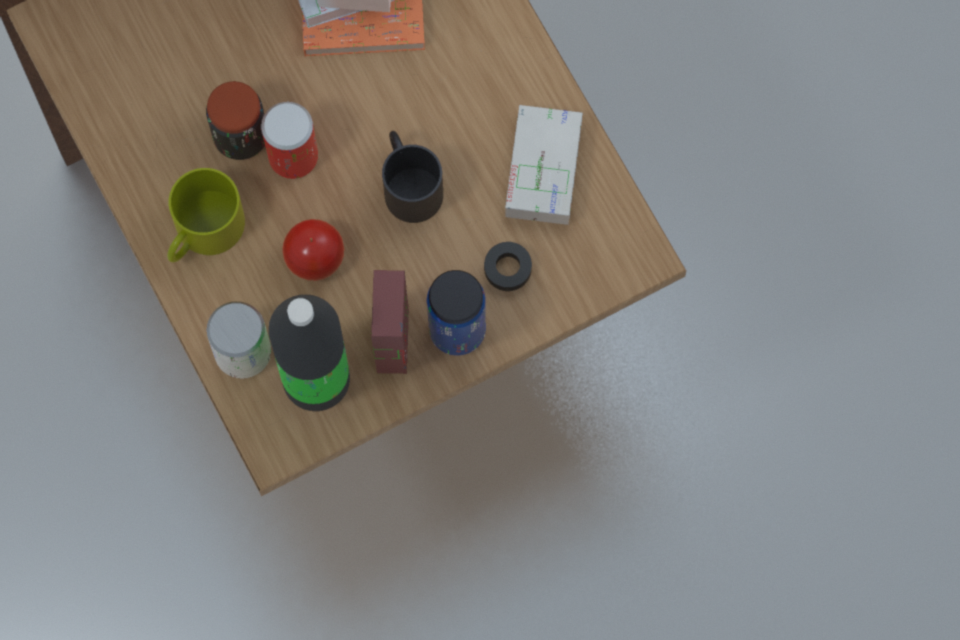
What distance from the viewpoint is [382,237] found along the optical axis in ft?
12.120

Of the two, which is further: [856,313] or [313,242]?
[856,313]

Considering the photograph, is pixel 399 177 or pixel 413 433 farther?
pixel 413 433

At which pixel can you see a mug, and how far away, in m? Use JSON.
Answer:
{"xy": [205, 213], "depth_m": 3.701}

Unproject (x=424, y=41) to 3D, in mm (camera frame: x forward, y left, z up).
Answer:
(3772, 75, 375)

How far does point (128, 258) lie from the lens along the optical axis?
170.79 inches

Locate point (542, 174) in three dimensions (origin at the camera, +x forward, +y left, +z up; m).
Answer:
(3.676, -0.082, 0.191)

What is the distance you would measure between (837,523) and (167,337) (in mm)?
1058

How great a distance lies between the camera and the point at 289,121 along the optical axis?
11.847 ft

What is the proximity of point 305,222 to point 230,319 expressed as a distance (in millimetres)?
177

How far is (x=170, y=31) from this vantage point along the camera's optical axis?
377.8cm

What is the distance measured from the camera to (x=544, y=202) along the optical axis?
366.5 cm

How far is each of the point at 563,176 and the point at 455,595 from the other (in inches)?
31.54

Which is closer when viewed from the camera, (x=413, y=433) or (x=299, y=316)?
(x=299, y=316)

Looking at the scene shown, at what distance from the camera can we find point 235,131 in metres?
3.624

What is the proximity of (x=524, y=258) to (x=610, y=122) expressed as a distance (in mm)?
781

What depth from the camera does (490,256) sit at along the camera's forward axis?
3666 millimetres

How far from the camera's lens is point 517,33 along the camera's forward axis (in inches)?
148.60
